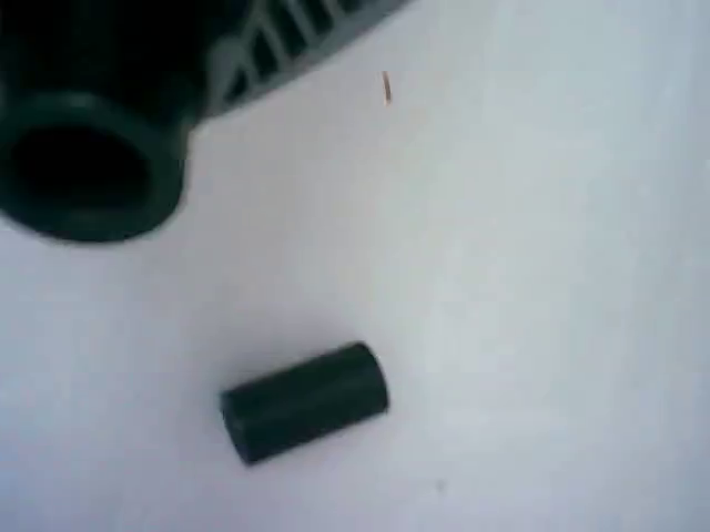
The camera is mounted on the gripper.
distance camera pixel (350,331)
It's 13.4 cm away.
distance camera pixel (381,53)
11.9 cm, roughly.
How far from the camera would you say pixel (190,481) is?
Roughly 12.9 cm from the viewpoint.
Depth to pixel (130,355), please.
About 11.9 cm.
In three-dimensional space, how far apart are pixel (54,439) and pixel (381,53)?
It's about 11.9 cm.
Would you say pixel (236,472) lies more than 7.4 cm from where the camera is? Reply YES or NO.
YES
